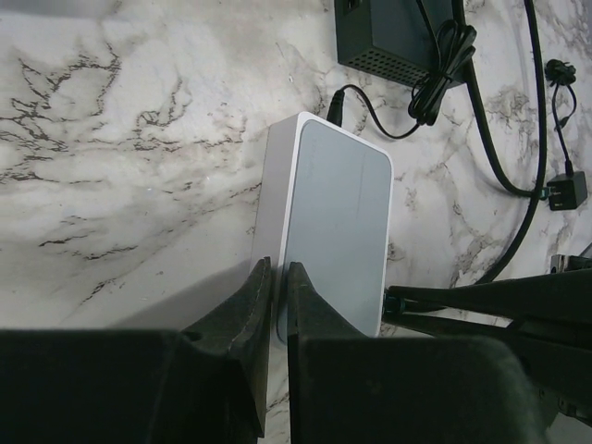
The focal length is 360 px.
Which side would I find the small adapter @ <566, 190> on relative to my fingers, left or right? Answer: Right.
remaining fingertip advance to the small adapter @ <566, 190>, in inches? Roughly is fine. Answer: 8 in.
